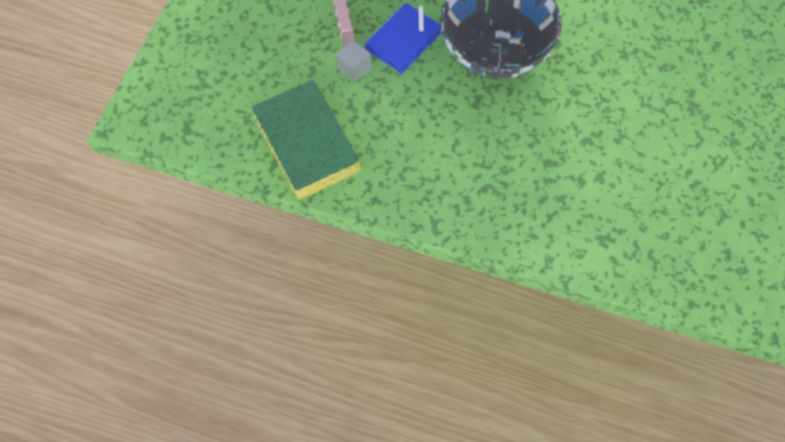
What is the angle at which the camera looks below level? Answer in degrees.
About 65 deg
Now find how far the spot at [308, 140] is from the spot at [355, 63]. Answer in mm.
About 101 millimetres
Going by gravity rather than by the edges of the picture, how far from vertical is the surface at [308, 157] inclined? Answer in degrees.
About 90 deg
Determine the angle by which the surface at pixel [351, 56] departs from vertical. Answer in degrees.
About 89 deg
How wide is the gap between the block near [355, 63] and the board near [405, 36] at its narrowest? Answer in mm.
About 12 millimetres
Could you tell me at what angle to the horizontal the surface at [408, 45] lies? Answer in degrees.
About 0 deg
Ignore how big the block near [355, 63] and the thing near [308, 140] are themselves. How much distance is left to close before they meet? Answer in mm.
About 37 millimetres
